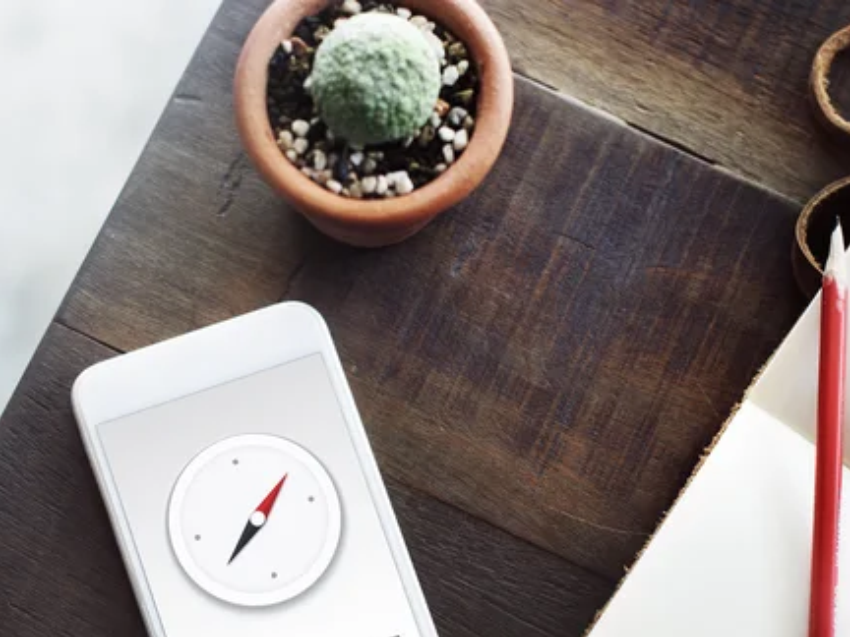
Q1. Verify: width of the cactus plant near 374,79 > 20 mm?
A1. yes

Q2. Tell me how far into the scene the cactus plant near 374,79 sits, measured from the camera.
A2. That's 445 mm.

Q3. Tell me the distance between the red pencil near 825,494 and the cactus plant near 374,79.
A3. I get 163 mm.

